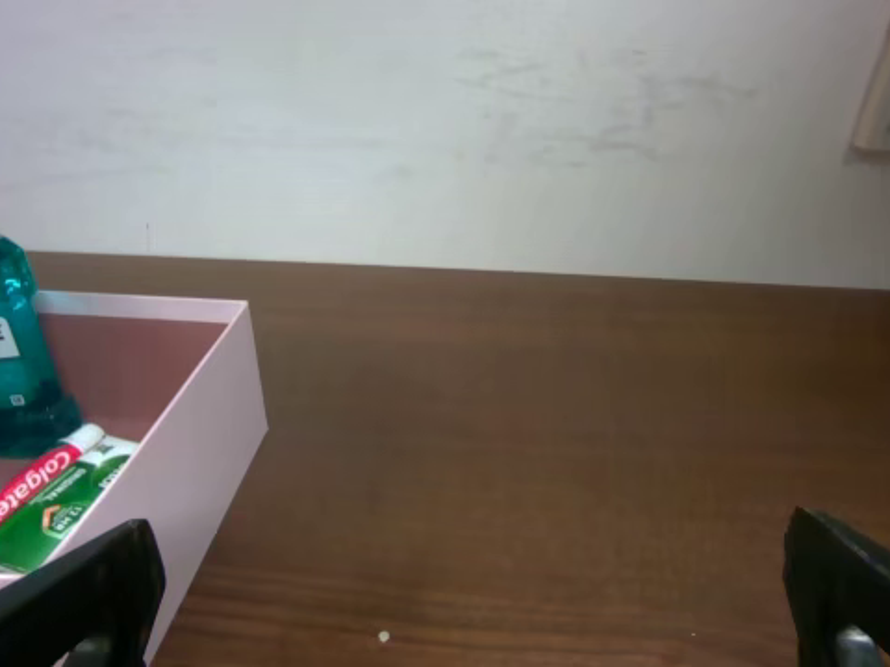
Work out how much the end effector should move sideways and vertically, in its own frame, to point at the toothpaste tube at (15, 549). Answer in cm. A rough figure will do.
20 cm left and 13 cm down
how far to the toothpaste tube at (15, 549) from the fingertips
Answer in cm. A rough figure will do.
27 cm
